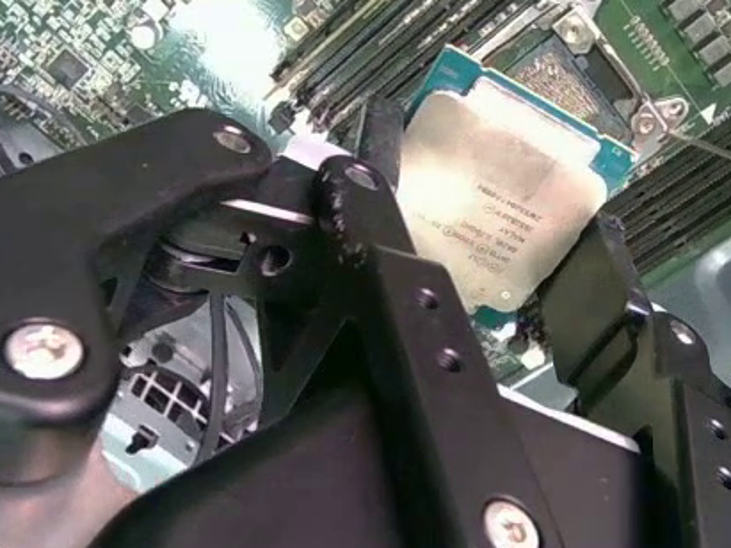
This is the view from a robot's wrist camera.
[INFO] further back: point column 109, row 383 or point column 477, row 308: Point column 477, row 308.
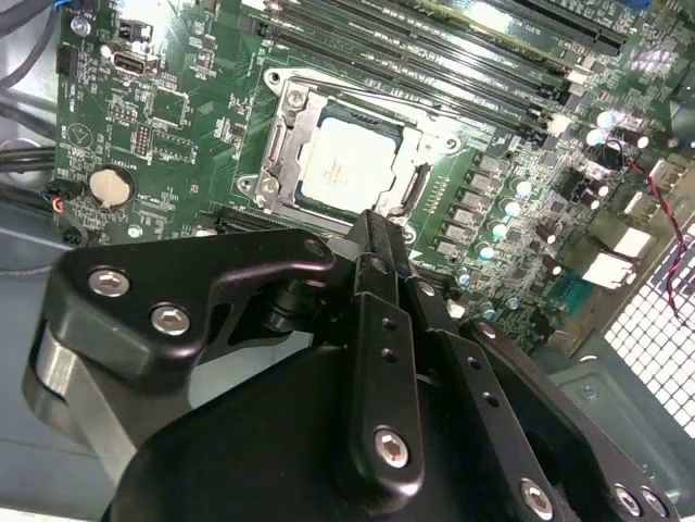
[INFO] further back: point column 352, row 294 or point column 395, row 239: Point column 395, row 239.
